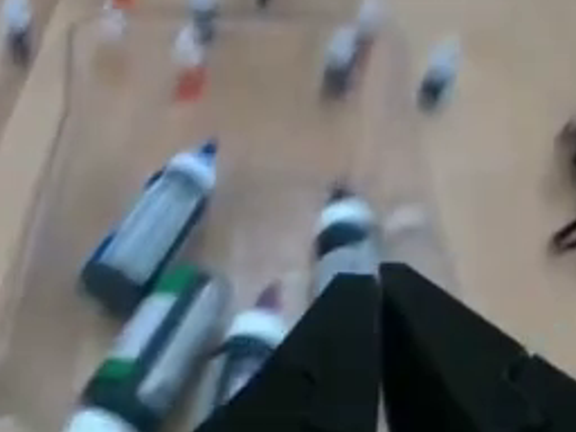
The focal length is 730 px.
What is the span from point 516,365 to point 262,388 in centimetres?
2.5

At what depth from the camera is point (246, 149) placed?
45.0cm

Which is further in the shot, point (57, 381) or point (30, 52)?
point (30, 52)

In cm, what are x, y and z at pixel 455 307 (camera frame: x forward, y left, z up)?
(8.9, -2.0, -1.1)

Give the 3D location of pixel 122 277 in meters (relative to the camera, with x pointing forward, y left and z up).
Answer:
(0.333, 0.074, -0.027)

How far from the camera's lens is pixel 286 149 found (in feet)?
1.485

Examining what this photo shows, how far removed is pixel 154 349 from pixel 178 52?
27.9 centimetres

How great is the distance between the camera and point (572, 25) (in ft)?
1.922

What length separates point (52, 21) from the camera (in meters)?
0.539

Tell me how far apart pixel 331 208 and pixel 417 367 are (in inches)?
11.55

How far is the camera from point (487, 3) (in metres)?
0.602

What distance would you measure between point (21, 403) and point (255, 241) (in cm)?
14.0

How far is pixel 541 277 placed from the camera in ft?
1.276

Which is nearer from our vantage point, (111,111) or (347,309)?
(347,309)

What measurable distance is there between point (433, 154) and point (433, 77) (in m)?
0.069

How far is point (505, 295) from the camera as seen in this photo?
1.242 feet

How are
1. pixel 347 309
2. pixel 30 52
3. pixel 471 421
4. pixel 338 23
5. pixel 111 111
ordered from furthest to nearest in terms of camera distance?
pixel 338 23
pixel 30 52
pixel 111 111
pixel 347 309
pixel 471 421

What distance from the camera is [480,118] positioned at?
0.487 metres

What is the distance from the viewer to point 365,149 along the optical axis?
0.457 metres

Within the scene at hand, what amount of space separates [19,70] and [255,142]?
6.91 inches

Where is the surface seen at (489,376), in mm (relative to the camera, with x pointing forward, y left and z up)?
(70, -19, -15)

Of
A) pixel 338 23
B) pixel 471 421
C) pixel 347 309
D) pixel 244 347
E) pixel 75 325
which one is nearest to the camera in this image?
pixel 471 421
